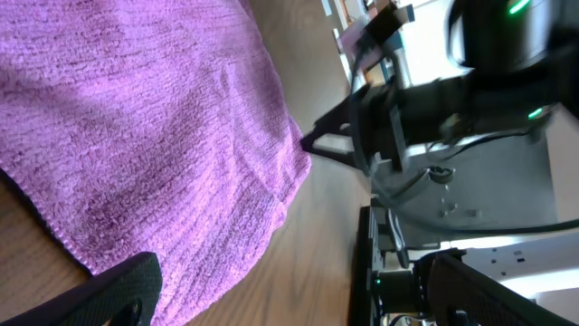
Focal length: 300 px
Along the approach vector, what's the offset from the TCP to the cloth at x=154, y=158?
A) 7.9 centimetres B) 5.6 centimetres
A) 7.9 centimetres
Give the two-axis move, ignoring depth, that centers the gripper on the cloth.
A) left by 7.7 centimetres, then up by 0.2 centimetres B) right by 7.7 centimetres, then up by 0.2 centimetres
A) left by 7.7 centimetres, then up by 0.2 centimetres
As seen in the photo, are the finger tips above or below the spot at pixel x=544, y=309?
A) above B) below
A) above
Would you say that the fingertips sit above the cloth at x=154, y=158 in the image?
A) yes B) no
B) no
